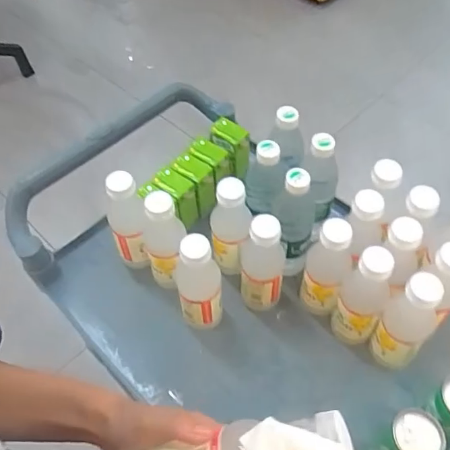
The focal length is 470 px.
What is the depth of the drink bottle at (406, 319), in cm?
62.3
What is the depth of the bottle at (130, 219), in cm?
74.1
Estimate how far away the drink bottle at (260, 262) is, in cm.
69.3
